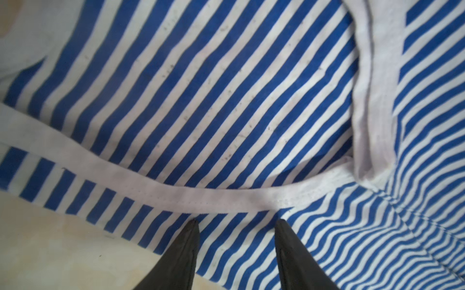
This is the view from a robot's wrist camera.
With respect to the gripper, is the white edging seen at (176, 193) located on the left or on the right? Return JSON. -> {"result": "left"}
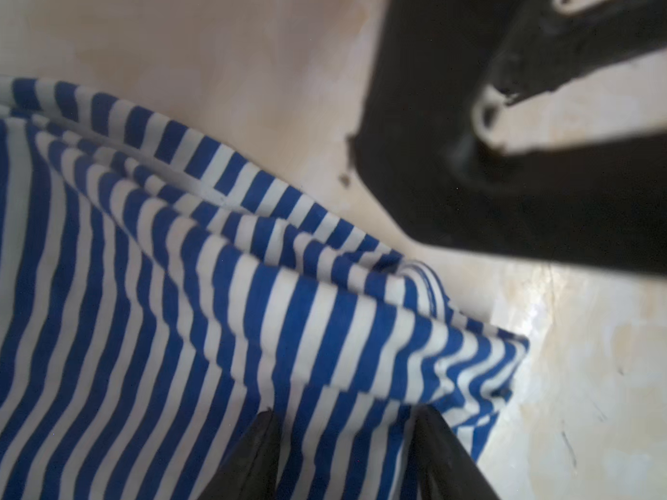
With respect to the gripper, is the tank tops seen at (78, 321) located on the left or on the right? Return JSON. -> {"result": "left"}
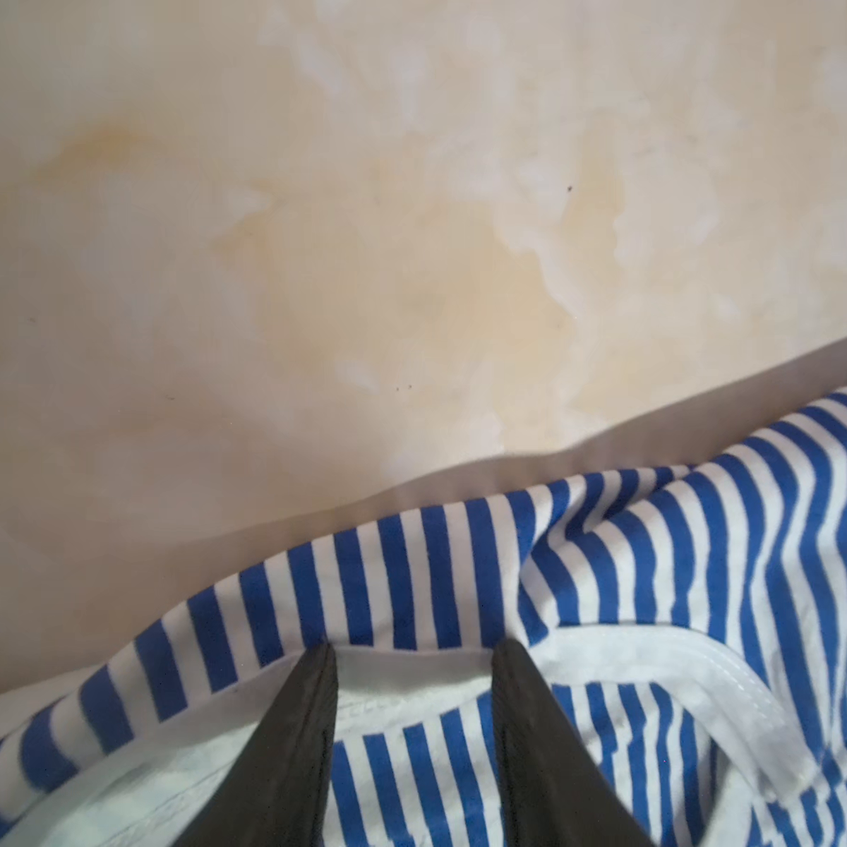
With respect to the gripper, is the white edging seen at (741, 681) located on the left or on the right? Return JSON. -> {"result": "right"}
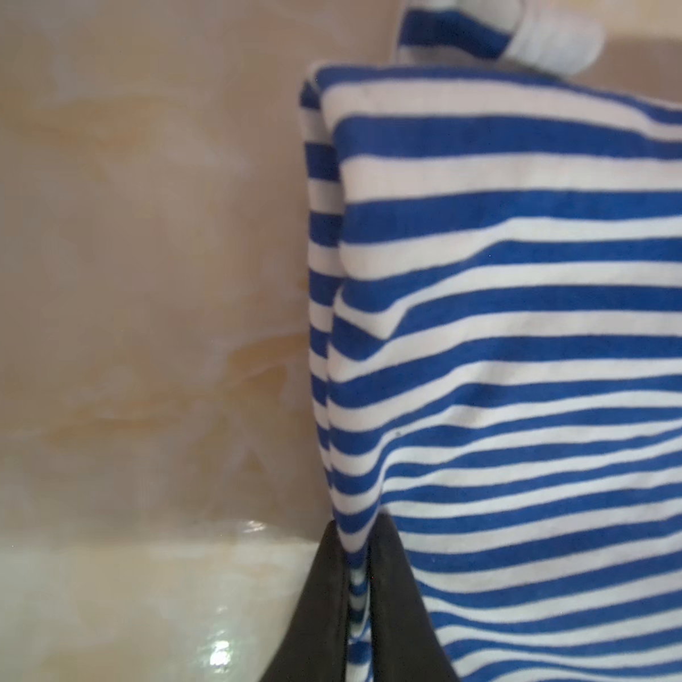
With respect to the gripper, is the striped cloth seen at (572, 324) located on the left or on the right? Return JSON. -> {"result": "right"}
